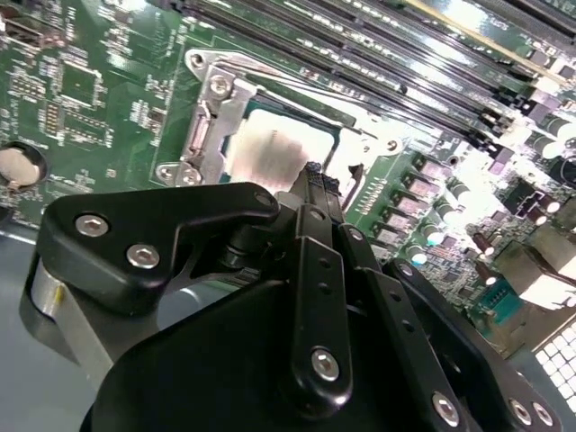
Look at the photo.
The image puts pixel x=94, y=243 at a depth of 68 millimeters.
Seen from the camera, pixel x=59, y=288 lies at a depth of 71 millimeters.
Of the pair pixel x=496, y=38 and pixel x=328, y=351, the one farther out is pixel x=496, y=38.
